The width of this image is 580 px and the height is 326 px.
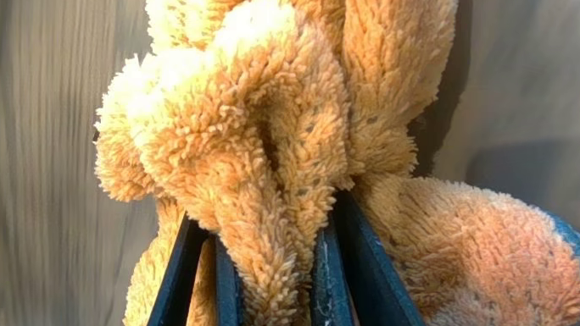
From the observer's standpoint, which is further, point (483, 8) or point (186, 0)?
point (483, 8)

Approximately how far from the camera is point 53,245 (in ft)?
0.914

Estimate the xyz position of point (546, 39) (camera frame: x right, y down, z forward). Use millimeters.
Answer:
(56, -27, 129)

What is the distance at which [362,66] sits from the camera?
0.316ft

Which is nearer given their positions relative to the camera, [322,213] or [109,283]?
[322,213]

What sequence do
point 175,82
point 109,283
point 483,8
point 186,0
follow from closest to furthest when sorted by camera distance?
point 175,82, point 186,0, point 483,8, point 109,283

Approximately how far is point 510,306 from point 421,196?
0.089ft

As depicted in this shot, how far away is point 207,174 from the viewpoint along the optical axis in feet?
0.293

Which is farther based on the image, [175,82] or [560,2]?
[560,2]

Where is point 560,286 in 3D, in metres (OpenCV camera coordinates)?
(0.052, 0.024, 0.109)

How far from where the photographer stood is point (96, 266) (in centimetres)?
25.5

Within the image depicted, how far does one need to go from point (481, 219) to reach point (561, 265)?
0.017 metres

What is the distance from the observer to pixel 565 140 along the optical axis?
5.07 inches

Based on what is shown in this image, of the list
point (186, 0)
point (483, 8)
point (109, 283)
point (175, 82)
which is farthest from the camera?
point (109, 283)

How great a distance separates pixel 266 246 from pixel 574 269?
2.41 inches

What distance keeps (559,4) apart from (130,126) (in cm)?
9.6

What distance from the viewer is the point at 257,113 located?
0.092 metres

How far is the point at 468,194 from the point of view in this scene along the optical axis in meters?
0.114

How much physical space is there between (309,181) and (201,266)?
0.027 m

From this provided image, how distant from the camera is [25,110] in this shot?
0.915ft

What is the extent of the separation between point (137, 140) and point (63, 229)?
207 millimetres

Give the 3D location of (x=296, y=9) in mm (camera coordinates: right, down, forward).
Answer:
(1, -25, 92)

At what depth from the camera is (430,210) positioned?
0.367ft
